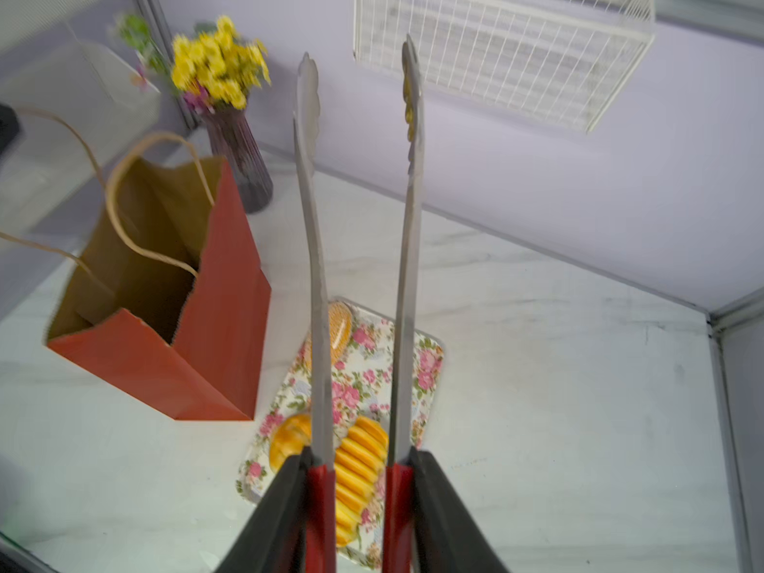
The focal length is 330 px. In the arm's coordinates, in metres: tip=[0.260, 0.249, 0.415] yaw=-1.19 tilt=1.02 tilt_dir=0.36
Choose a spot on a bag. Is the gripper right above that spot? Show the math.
Bag: at (143, 332)
Going straight down, the gripper lands at: (348, 496)
Gap right in the picture ≈ -0.164 m
Gap up in the picture ≈ 0.096 m
Picture right, in the arm's axes = (cos(yaw), sin(yaw)) = (cos(-1.19), sin(-1.19)) = (0.372, -0.928)
Picture up, in the arm's axes = (-sin(yaw), cos(yaw)) = (0.928, 0.372)
Move = gap right * picture right + gap up * picture up = -0.164 * (0.372, -0.928) + 0.096 * (0.928, 0.372) = (0.028, 0.188) m
Target = tip + move = (0.260, 0.249) + (0.028, 0.188) = (0.288, 0.437) m
Distance to move = sqrt(0.028^2 + 0.188^2) = 0.190 m
Lined up (within 0.02 m)? 0.190 >= 0.02, so no
